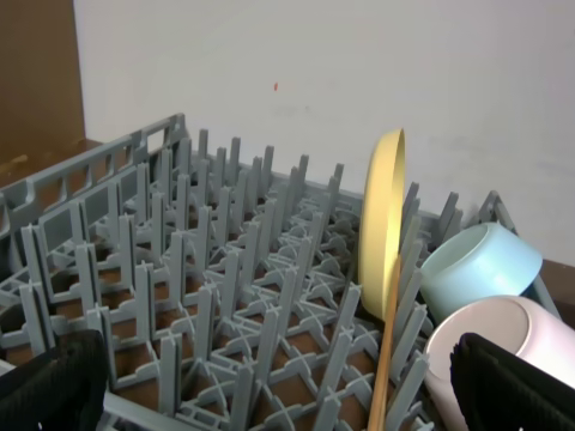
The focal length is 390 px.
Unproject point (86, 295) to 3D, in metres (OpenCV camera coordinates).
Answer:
(-0.169, 0.067, 0.323)

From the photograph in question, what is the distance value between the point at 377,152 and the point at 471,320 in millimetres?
151

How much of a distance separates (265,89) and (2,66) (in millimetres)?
370

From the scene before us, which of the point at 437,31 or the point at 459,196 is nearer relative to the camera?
the point at 437,31

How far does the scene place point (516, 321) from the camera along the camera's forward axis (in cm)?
27.1

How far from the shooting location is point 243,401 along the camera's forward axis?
0.25 m

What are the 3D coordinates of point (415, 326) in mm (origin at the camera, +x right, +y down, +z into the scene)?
(104, 90, 318)

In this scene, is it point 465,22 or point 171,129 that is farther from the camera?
point 171,129

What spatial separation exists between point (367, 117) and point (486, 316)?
1.187 feet

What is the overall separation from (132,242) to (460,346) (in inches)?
12.95

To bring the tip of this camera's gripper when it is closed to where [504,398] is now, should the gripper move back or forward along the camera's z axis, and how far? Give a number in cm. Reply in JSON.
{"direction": "back", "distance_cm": 2.0}

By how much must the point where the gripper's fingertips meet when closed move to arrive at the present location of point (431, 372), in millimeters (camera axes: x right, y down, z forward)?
(109, 83, 193)

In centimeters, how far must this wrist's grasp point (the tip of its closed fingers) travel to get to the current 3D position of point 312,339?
29.2

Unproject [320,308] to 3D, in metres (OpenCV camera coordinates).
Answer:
(0.034, 0.095, 0.401)

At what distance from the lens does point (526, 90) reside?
20.31 inches

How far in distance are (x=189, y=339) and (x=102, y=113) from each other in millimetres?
515

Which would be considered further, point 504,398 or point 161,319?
point 161,319

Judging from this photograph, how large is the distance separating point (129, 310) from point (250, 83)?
0.39 meters

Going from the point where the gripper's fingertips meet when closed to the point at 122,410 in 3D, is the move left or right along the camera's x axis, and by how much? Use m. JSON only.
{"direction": "left", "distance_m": 0.079}

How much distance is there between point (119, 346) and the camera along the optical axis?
32.7 cm

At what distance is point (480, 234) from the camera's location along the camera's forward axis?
37.2 cm

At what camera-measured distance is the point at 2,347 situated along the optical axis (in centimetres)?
30.9

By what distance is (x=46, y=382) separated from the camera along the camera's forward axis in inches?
2.78

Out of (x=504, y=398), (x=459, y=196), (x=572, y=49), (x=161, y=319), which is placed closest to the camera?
(x=504, y=398)

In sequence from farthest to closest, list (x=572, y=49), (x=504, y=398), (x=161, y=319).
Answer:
1. (x=572, y=49)
2. (x=161, y=319)
3. (x=504, y=398)

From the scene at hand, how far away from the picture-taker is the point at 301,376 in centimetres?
33.1

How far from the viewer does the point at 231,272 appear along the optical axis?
0.34 meters
